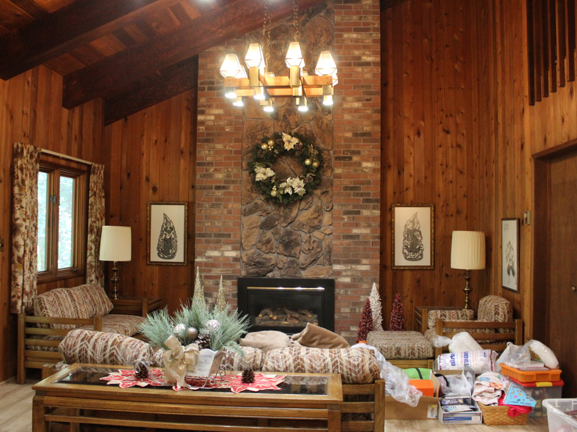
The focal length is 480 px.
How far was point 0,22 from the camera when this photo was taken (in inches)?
162

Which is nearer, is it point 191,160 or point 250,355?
point 250,355

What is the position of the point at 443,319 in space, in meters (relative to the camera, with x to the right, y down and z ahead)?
(1.63, 1.09, 5.10)

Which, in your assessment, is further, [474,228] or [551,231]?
[474,228]

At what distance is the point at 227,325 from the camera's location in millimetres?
2657

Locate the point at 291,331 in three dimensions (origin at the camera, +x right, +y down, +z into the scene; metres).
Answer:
(0.04, 1.36, 5.65)

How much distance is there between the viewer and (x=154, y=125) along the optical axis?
6.41 m

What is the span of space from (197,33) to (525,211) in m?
3.93

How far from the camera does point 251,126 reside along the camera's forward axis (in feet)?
19.4

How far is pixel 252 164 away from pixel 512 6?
127 inches

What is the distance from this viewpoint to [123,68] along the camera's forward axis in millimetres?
5451

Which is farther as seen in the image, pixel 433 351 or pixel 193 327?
pixel 433 351

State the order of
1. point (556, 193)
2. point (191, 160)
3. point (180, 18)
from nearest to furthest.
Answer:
1. point (556, 193)
2. point (180, 18)
3. point (191, 160)

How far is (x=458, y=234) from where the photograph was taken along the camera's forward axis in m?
5.42

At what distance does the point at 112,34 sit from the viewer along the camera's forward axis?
5.04 m

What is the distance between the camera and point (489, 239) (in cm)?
561

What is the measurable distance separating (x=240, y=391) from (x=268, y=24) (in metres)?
4.69

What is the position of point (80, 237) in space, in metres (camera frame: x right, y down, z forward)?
(-2.55, 0.26, 5.88)

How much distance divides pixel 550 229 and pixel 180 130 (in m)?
4.47

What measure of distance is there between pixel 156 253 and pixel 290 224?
6.09 feet

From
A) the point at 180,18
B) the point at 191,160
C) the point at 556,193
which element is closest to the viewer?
the point at 556,193

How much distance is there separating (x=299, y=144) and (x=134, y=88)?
236 cm

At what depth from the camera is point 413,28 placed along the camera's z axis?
6213 millimetres
